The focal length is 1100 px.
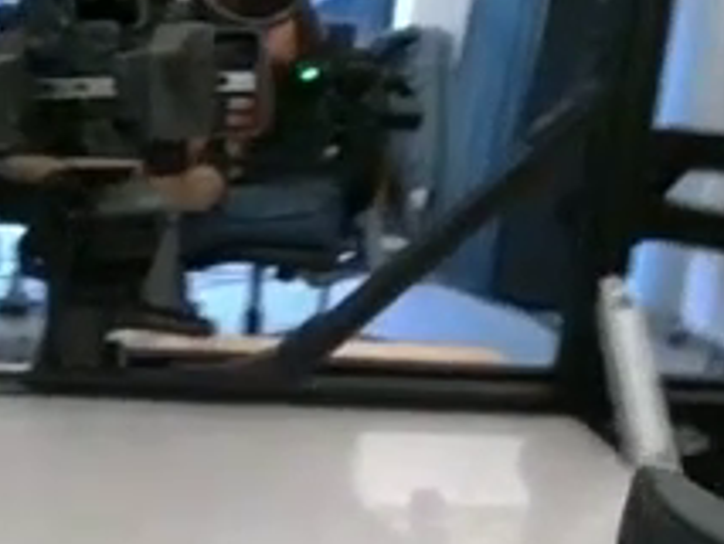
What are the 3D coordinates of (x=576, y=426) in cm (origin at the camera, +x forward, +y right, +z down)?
(63.4, 11.6, 8.7)

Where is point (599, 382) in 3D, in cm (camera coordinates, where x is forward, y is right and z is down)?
(71.1, 14.4, 7.0)

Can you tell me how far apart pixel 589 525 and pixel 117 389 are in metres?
0.26

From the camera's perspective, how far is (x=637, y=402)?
0.65 meters

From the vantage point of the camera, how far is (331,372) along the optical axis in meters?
0.66

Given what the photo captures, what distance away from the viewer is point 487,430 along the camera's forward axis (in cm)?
61.4

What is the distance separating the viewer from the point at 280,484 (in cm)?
51.6

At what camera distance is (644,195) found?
778 mm

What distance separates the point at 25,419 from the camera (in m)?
0.55

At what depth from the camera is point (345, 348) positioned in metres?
0.69

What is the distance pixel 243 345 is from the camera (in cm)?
68.8

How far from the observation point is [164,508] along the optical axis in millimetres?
478

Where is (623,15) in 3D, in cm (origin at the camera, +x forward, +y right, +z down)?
(75.2, 16.3, -16.3)
